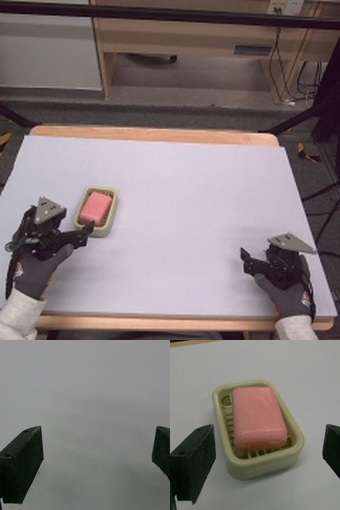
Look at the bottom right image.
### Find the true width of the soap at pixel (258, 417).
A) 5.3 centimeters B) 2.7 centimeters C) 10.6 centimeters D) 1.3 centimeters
A

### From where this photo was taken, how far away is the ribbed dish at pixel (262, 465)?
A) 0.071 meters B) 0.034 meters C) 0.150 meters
C

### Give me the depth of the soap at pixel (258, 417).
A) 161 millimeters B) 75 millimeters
A

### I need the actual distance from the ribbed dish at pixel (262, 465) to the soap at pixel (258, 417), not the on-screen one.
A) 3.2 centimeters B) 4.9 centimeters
B

